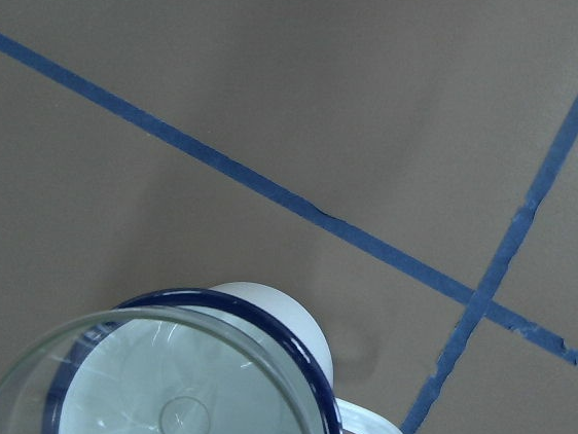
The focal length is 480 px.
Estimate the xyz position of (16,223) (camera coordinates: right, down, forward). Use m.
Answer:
(-0.165, 0.004, 0.287)

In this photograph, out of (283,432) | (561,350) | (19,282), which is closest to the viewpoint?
(283,432)

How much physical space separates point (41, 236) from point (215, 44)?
155 millimetres

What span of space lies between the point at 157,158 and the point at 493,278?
199 millimetres

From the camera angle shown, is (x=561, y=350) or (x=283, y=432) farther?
(x=561, y=350)

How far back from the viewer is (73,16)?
29.4cm

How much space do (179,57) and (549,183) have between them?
0.220m

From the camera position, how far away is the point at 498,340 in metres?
0.253

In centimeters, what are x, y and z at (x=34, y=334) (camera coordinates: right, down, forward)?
(-15.1, 7.0, 28.0)

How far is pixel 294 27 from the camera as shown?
278 millimetres

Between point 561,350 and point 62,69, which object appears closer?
point 561,350

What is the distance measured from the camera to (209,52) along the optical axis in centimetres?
28.3

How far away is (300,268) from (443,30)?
0.509 feet

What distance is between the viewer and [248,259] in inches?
10.64

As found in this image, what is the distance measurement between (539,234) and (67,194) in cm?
26.9

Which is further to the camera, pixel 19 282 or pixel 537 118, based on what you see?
pixel 19 282

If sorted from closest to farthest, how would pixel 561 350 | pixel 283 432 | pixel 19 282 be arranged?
pixel 283 432
pixel 561 350
pixel 19 282

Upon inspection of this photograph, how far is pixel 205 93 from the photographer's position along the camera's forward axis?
281 millimetres

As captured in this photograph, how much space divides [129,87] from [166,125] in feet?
0.110

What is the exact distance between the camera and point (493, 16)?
26.7 cm

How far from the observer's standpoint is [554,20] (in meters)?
0.263

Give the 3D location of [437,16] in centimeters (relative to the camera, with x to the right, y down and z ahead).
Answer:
(8.3, -11.2, 27.0)

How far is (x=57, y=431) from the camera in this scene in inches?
7.71
